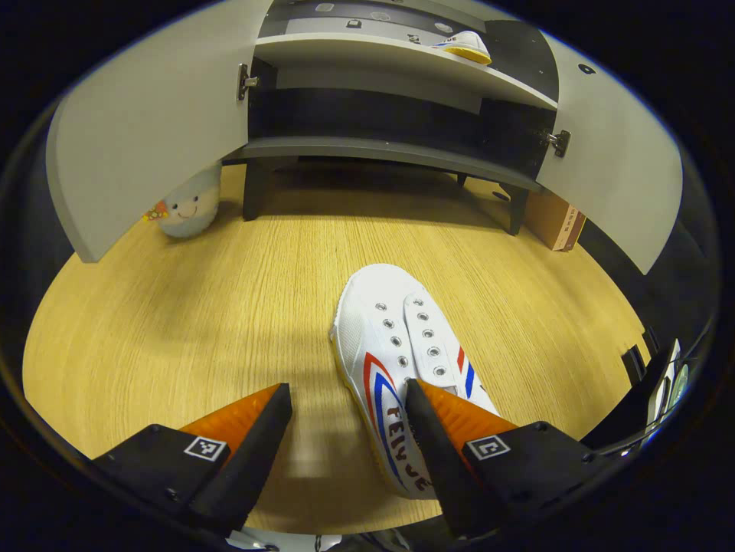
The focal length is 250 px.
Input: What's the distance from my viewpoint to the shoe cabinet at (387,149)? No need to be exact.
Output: approximately 11in
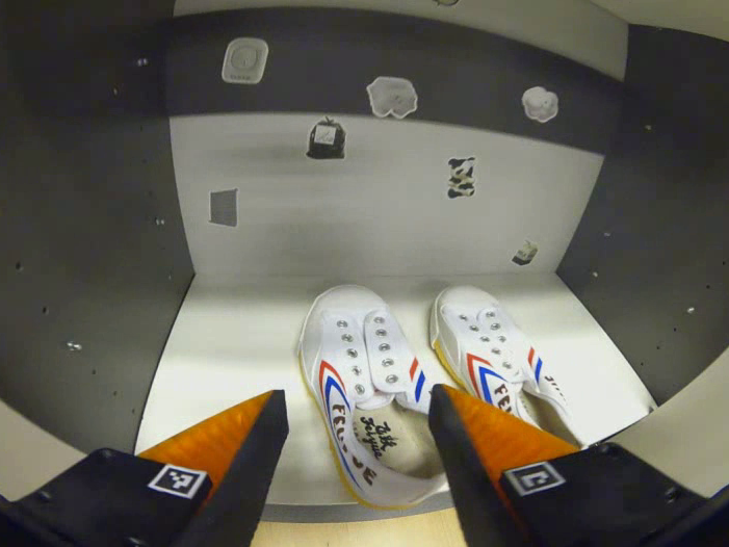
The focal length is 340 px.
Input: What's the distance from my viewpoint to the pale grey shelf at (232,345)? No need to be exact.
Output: approximately 11in
